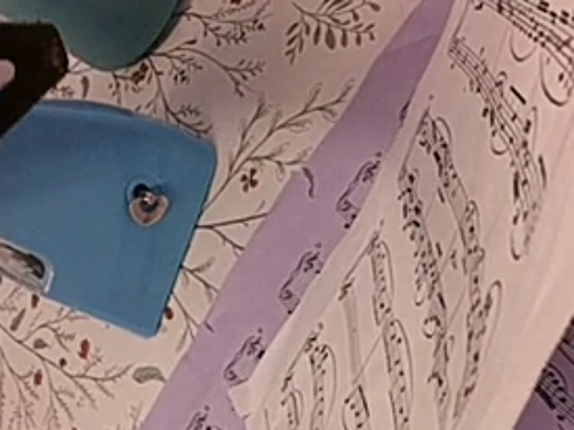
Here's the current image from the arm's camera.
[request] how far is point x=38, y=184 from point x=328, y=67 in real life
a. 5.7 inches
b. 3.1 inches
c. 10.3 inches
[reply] a.
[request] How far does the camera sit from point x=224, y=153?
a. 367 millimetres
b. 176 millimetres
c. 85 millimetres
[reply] a.
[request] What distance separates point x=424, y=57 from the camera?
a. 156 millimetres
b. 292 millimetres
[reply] b.
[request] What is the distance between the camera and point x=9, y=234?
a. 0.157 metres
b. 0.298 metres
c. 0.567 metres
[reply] b.
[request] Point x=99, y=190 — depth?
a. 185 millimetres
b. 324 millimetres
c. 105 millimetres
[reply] b.
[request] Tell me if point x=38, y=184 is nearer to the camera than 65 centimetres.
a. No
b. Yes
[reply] b.
